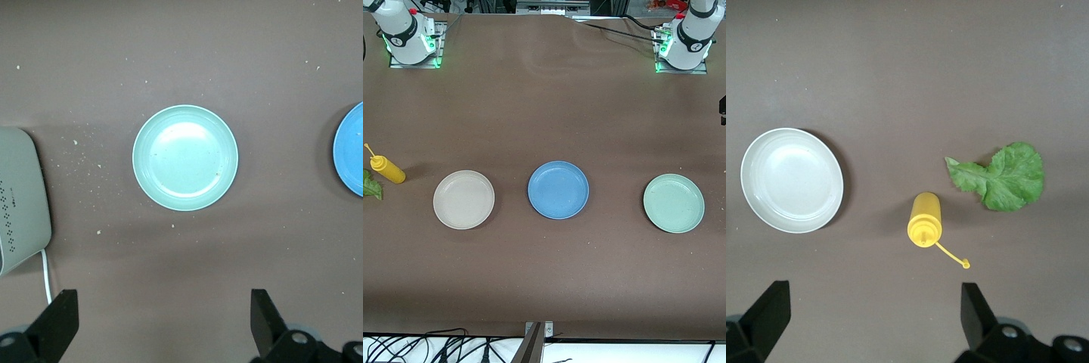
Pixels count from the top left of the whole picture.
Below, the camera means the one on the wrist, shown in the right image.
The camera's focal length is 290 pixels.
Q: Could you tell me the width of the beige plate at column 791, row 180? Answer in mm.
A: 196 mm
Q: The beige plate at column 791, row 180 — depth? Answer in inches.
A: 21.7 in
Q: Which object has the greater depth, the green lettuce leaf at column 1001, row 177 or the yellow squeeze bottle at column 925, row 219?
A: the green lettuce leaf
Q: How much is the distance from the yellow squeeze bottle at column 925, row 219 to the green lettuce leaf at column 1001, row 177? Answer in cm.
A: 18.1 cm
